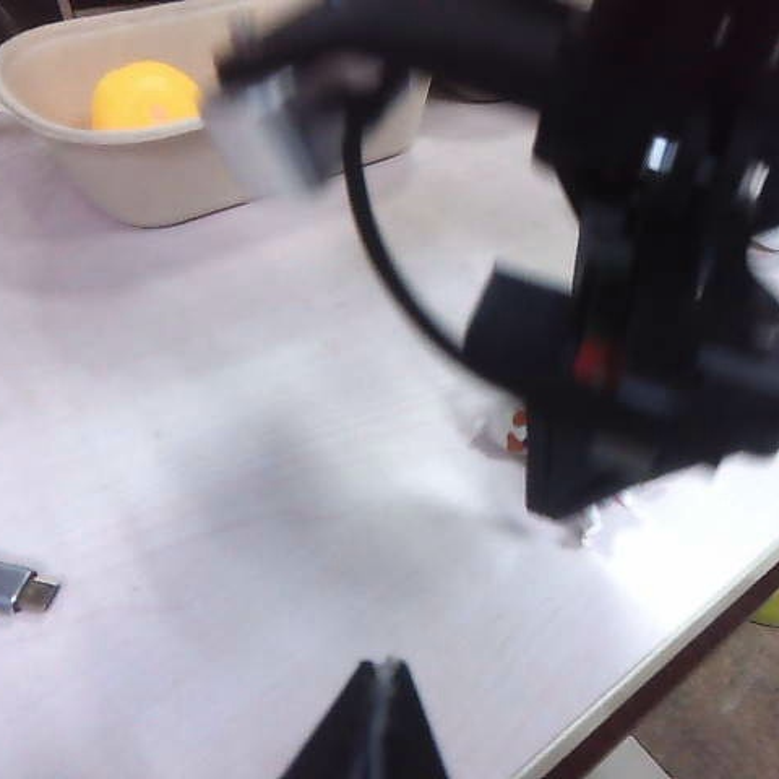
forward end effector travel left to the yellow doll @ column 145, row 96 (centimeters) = 25.3
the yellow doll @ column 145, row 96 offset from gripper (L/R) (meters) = left: 0.119
